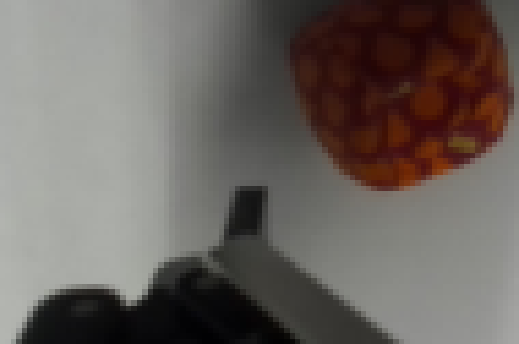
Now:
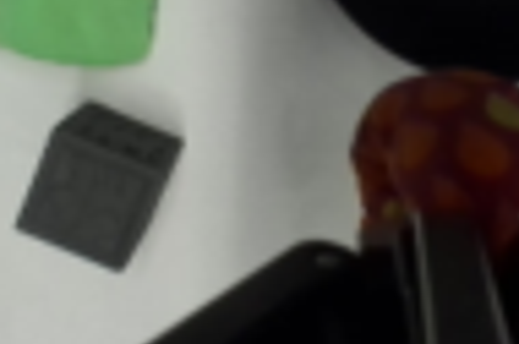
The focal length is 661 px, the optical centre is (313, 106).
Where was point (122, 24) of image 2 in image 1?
out of view
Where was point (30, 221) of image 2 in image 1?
out of view
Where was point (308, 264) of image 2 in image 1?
on the gripper
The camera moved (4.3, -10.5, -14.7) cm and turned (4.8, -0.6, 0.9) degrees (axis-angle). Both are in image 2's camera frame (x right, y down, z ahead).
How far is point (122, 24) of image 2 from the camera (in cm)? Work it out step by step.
In image 1: out of view, so can't triangulate
Depth by eye ≈ 32.3 cm
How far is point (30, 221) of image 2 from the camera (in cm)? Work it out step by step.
In image 1: out of view, so can't triangulate
Depth by eye ≈ 31.4 cm
